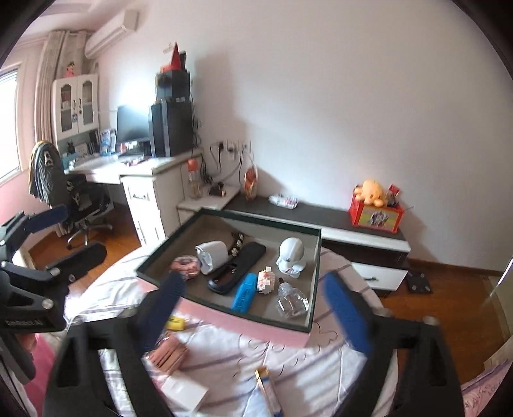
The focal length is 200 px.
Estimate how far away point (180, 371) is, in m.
0.193
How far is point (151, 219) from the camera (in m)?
1.123
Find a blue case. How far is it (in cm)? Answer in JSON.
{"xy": [245, 292], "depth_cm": 30.4}
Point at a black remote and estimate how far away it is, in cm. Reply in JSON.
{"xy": [237, 268], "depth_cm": 34.9}
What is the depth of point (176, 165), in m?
1.134
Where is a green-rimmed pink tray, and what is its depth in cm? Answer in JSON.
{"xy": [231, 319], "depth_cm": 23.8}
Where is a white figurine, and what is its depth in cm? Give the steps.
Position in the image: (291, 257)
Edge pixels: (288, 275), (296, 237)
Apparent size = √((296 - 288)² + (275 - 237)²) = 39 px
Actual size ≈ 7.0 cm
Distance = focal length × actual size / apparent size = 200 × 7.0 / 39 = 35.9 cm
